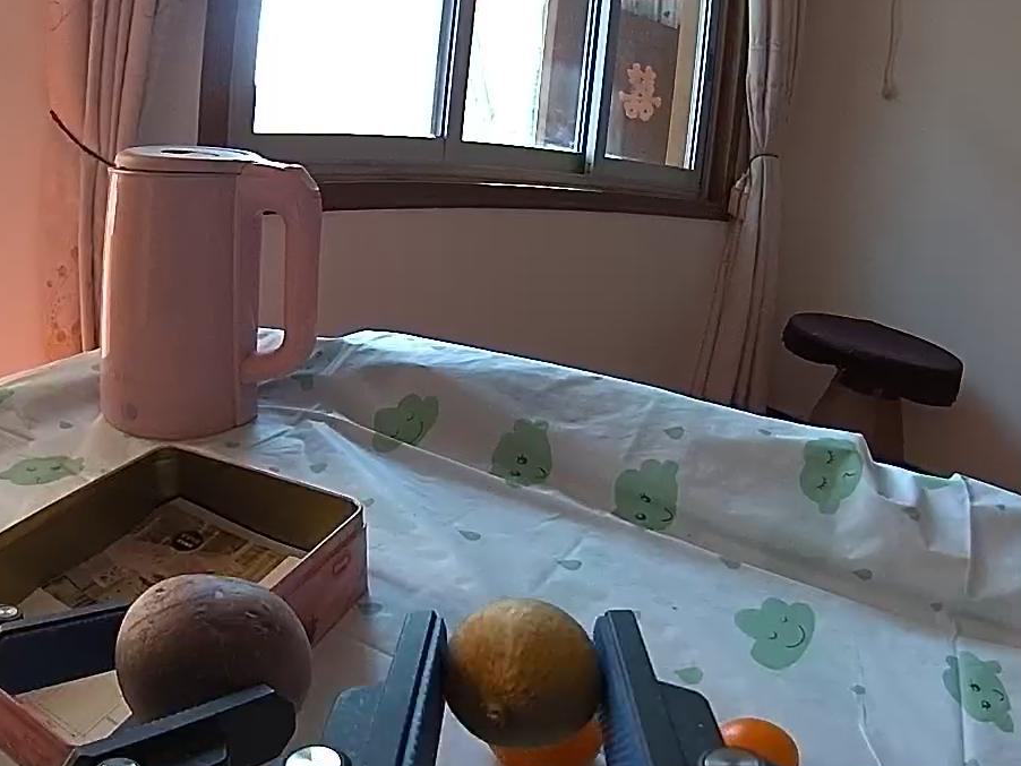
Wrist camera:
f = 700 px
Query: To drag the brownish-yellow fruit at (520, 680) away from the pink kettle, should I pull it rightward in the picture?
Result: yes
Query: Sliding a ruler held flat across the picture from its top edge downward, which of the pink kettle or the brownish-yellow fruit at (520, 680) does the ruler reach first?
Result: the pink kettle
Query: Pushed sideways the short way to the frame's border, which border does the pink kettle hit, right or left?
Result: left
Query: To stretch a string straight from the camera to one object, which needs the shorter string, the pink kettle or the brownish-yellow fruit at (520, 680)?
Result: the brownish-yellow fruit
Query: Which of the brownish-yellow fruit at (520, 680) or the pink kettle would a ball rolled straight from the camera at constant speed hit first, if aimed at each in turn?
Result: the brownish-yellow fruit
